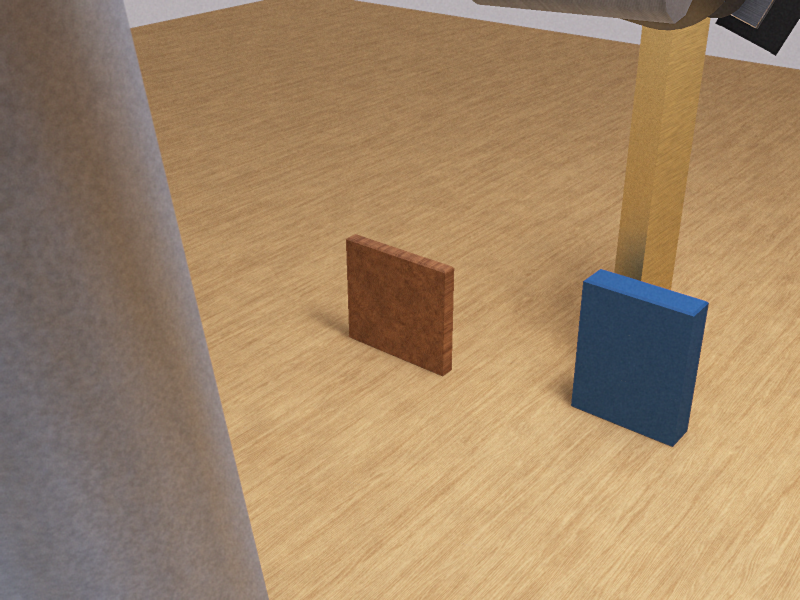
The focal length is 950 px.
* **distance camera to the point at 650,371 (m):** 1.8
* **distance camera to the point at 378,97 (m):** 3.9
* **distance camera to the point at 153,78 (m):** 4.2
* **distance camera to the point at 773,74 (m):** 4.2
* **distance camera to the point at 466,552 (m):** 1.6
